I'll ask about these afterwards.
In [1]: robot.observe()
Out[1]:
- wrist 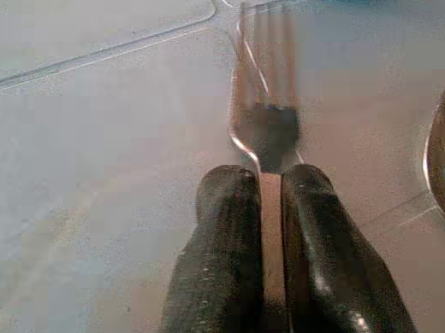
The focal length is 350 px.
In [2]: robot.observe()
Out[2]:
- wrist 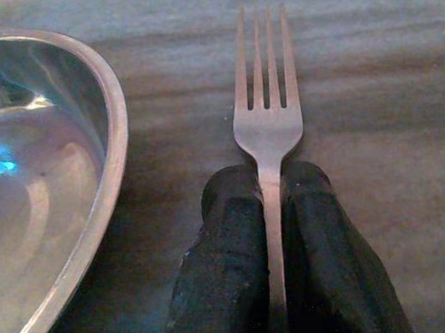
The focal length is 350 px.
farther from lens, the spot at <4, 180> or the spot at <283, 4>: The spot at <283, 4>
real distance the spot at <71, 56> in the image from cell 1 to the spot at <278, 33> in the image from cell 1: 81 millimeters
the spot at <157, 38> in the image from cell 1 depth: 134 millimeters
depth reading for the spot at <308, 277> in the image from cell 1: 62 millimeters
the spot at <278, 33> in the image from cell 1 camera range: 139 millimeters
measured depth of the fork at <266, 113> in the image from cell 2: 116 millimeters
